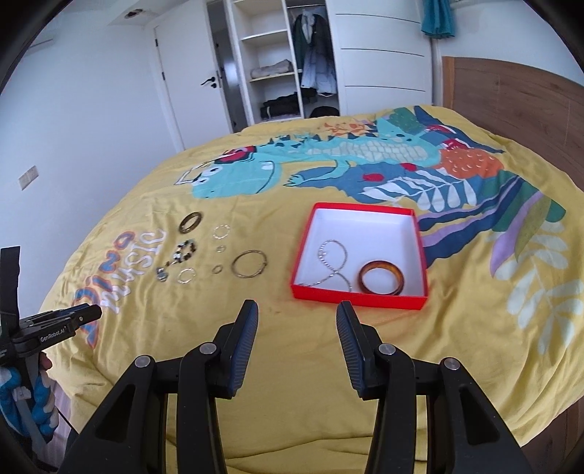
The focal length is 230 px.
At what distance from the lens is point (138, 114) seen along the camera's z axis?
1.508 meters

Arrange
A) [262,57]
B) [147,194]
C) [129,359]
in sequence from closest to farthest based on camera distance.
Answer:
1. [129,359]
2. [147,194]
3. [262,57]

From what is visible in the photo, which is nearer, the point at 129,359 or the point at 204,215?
the point at 129,359

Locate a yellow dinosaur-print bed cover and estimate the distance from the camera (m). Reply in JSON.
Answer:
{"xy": [462, 328], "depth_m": 0.249}

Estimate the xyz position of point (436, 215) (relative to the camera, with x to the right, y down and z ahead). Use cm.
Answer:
(30.3, -7.3, 41.9)

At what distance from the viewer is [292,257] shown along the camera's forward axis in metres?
0.409

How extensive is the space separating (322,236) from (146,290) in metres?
0.386

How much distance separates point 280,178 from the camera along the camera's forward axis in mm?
646

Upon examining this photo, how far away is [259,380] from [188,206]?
0.552 metres

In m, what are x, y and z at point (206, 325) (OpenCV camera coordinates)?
(-0.145, 0.123, 0.324)

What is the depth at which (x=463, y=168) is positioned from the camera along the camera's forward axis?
50.7 centimetres

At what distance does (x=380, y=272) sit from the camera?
357mm

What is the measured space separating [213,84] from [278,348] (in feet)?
6.801

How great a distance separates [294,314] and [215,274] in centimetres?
18.0

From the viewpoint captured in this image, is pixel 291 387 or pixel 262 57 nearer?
pixel 291 387

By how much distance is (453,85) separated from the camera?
857 millimetres

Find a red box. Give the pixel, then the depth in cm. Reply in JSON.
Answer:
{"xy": [360, 252], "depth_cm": 39.6}

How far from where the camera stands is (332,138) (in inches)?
34.05

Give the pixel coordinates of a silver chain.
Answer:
(335,272)

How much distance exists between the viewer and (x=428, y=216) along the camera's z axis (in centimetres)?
41.8
